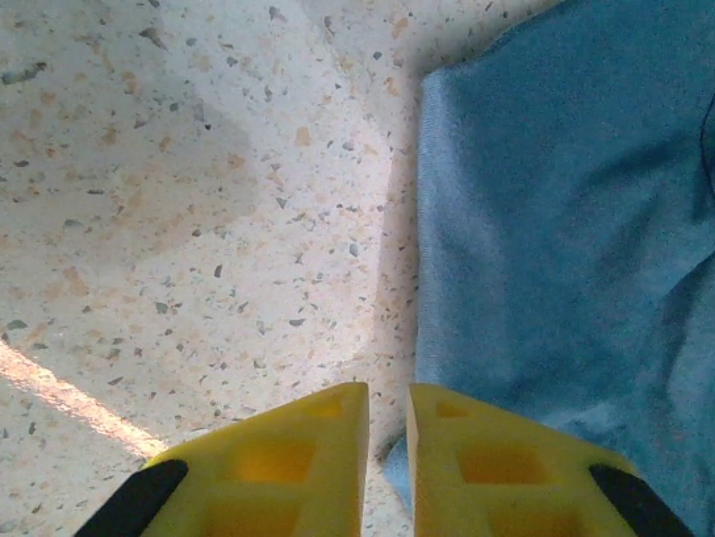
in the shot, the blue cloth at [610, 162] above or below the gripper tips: above
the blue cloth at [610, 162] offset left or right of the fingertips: 74 millimetres right
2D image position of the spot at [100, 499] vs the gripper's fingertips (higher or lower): lower
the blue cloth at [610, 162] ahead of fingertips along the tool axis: 95 millimetres
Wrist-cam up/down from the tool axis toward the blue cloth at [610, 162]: up
